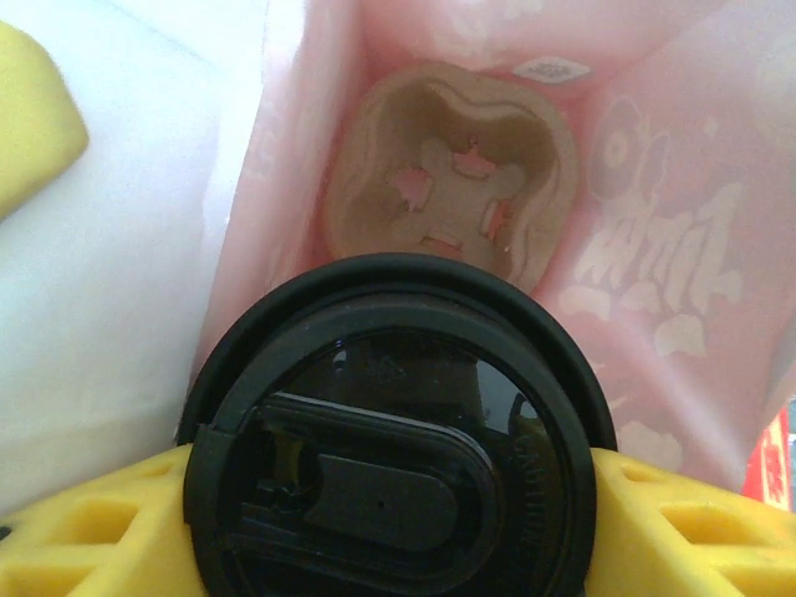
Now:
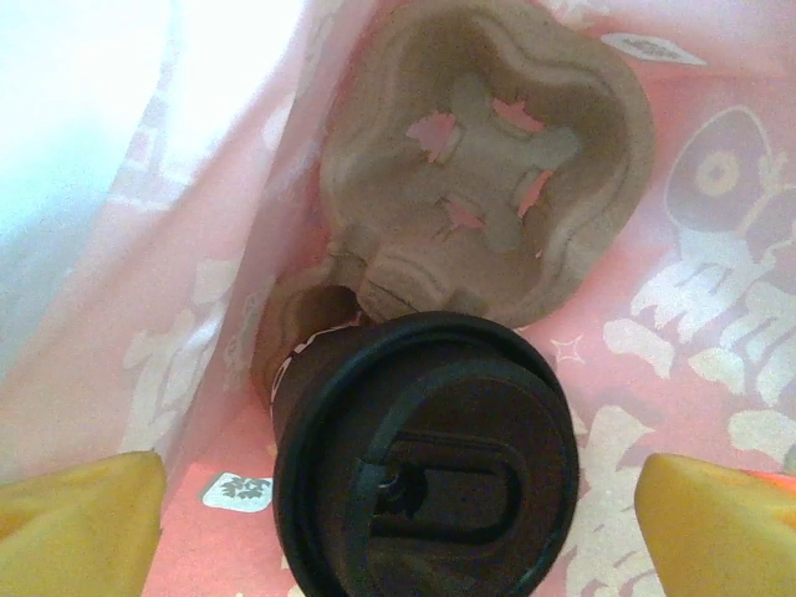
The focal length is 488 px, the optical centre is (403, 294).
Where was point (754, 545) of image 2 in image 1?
on the gripper
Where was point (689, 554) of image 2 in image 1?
on the gripper
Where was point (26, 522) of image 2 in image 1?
on the gripper
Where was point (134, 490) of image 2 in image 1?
on the gripper
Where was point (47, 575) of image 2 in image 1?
on the gripper
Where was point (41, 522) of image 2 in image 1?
on the gripper
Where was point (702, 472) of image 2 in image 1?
on the gripper
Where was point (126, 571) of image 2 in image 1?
on the gripper
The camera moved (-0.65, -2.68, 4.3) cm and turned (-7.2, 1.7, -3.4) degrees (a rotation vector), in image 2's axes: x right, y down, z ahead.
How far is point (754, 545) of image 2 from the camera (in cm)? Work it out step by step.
Same point in image 1: it moves with the camera, so can't triangulate
Depth by eye ≈ 6.5 cm
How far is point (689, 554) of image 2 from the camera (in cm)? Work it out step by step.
Same point in image 1: it moves with the camera, so can't triangulate
Depth by eye ≈ 7.8 cm
